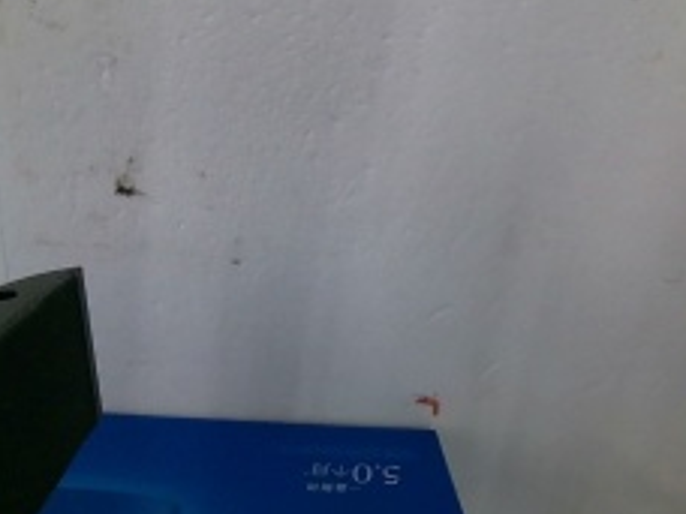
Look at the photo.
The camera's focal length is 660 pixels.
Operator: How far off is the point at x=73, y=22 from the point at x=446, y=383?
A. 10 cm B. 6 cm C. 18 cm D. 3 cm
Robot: C
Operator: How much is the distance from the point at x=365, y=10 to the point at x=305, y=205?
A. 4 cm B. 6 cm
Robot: B
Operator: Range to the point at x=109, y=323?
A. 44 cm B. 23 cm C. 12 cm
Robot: B
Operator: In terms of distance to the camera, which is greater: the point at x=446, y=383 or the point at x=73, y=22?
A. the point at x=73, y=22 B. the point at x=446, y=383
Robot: B
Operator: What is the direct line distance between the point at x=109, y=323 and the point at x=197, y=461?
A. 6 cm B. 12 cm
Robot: A
